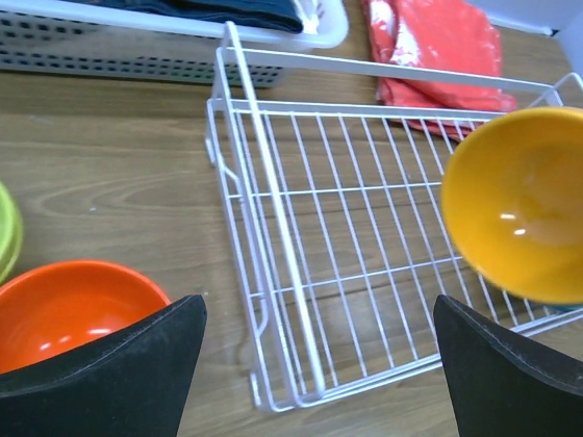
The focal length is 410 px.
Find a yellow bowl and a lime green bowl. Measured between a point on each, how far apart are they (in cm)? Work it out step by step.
Yellow bowl: pixel (539, 184), depth: about 23.1 cm
Lime green bowl: pixel (10, 215), depth: about 24.1 cm
Gap in the image plane: about 31.1 cm
Depth gap = 24.1 - 23.1 = 1.0 cm
Distance = sqrt(gap in the image plane^2 + depth gap^2) = sqrt(31.1^2 + 1.0^2) = 31.1 cm
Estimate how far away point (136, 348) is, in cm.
10.0
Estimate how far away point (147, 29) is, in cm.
30.1
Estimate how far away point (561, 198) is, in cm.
22.8
